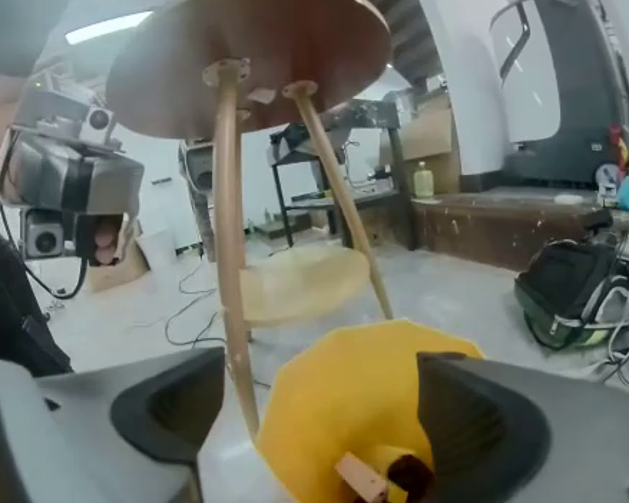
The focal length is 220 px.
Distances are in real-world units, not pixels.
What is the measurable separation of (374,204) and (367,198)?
4.7 centimetres

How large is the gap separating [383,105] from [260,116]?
77.7cm

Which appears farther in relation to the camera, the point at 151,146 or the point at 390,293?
the point at 151,146

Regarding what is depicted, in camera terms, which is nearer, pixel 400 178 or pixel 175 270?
pixel 400 178

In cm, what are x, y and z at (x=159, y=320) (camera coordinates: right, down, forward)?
(-85.4, 38.5, 102.3)

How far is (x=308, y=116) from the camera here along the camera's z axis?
443 millimetres

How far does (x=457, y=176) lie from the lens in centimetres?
104.1

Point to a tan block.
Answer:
[363,476]

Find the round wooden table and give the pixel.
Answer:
(260, 40)

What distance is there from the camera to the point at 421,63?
2.049 m

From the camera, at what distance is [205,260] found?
2.146 metres

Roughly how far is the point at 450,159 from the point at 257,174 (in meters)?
2.730

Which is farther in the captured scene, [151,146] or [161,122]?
[151,146]

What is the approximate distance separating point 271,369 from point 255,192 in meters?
2.940

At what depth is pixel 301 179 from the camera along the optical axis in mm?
3433

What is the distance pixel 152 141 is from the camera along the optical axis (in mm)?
2381

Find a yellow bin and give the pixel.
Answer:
[344,386]

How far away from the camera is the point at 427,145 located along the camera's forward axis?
1.065 metres

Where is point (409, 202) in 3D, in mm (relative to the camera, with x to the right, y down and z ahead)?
(539, -276, 1155)

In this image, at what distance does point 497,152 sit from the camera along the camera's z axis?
1.012 m
